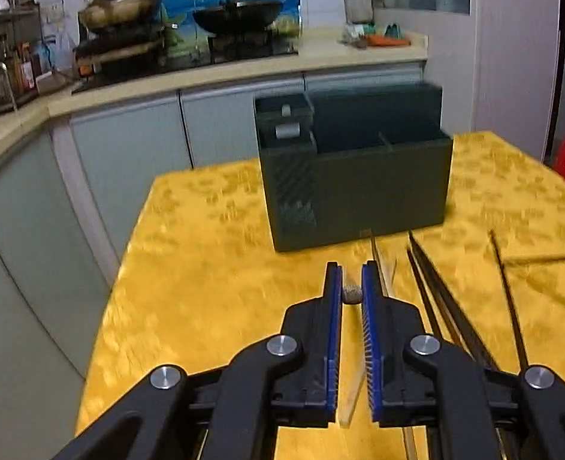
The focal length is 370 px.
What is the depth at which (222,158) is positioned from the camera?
3.566ft

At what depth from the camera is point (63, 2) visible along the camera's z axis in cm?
115.2

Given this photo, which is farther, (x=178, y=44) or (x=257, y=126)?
(x=178, y=44)

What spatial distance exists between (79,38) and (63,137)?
59.4cm

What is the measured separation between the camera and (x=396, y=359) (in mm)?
73

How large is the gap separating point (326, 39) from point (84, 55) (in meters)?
0.881

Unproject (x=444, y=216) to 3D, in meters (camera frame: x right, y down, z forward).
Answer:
(0.204, -0.015, 0.436)

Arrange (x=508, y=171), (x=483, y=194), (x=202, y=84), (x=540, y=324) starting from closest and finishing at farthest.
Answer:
(x=540, y=324) < (x=483, y=194) < (x=508, y=171) < (x=202, y=84)

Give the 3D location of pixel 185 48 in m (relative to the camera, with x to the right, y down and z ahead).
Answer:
(-0.426, -0.721, 1.356)

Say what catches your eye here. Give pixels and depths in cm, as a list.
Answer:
- table (204, 265): 41.7 cm
- yellow floral tablecloth (240, 265): 41.0 cm

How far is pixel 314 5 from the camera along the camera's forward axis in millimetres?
1345

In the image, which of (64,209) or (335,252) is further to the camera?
(64,209)

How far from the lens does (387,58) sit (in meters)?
0.979

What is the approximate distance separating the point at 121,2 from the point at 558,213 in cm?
125.5

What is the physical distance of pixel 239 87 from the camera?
3.205 ft

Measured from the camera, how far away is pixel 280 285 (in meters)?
0.377

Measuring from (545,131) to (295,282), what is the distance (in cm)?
99.5

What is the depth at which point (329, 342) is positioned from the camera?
79mm
